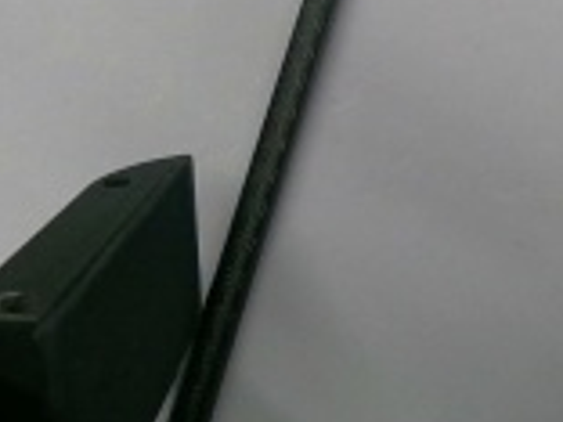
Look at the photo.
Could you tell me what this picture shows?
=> A long, thin dark rod runs diagonally across a plain pale grey surface, with a dark angular piece, probably part of the gripper, at the lower left.
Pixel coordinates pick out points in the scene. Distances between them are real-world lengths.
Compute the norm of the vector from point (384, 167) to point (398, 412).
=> ~3.4 cm
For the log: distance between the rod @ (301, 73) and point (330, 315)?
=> ~3.7 cm
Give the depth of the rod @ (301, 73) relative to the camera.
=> ~12.1 cm
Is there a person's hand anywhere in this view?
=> No, none visible.
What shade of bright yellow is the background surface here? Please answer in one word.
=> Grey
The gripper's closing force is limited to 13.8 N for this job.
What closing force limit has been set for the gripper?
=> The closing force limit is 13.8 N.
